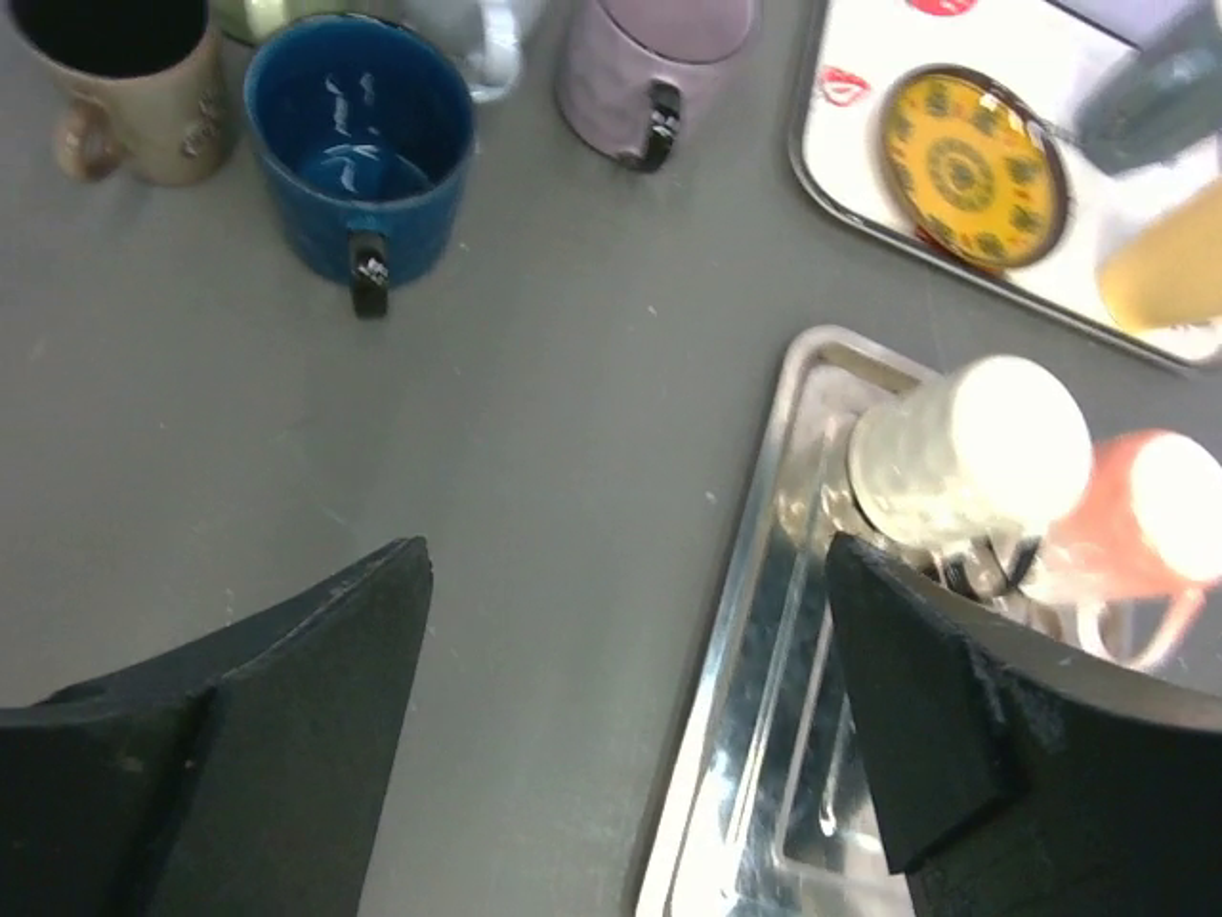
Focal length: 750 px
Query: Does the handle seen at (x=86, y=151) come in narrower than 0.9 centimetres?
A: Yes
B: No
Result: B: No
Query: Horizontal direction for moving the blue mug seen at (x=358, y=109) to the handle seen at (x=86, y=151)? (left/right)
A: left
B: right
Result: A: left
